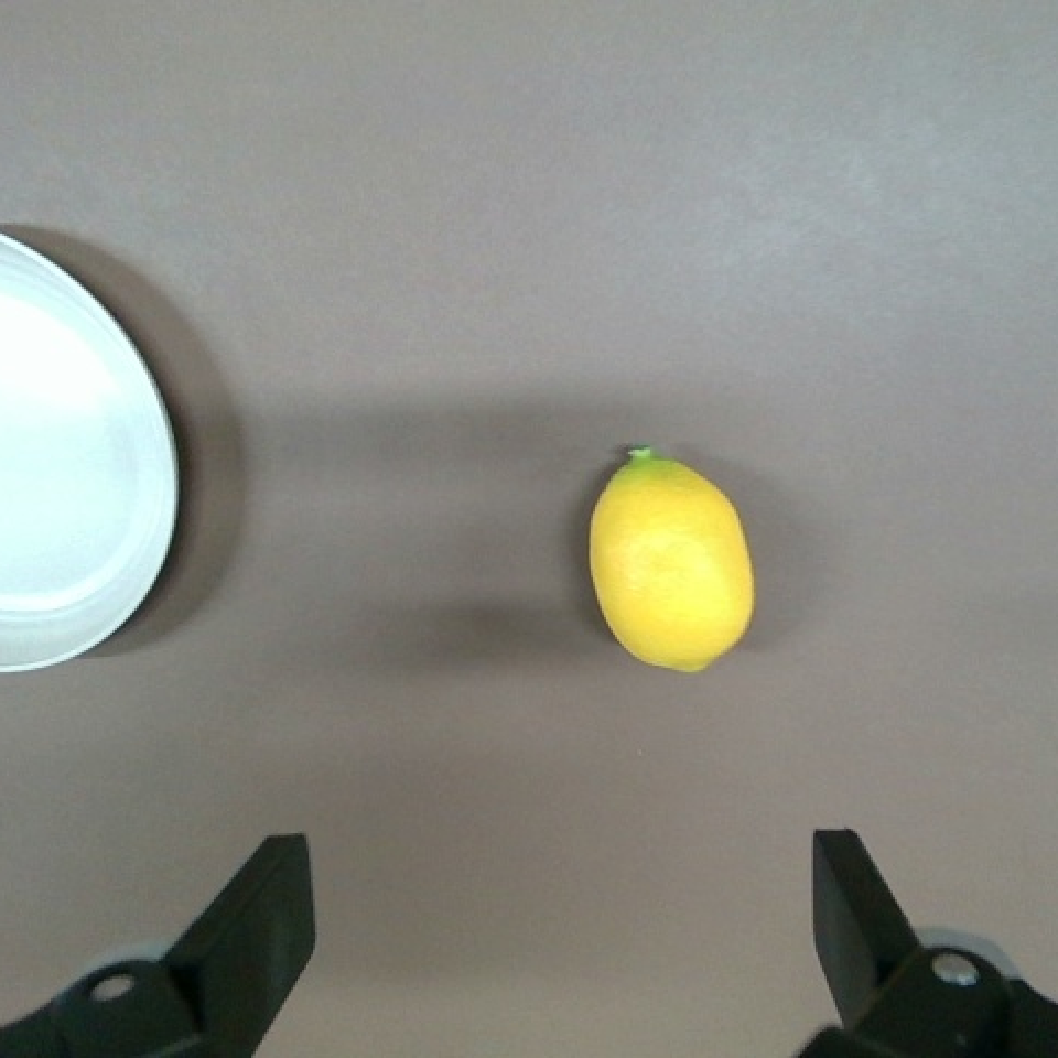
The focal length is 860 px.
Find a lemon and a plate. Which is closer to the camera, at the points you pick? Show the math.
Lemon: pixel (671, 563), depth ≈ 31.6 cm
Plate: pixel (45, 468), depth ≈ 37.8 cm
Comparison: 31.6 < 37.8
Closer: lemon
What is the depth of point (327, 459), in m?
0.376
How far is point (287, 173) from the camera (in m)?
0.346
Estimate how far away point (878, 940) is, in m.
0.114
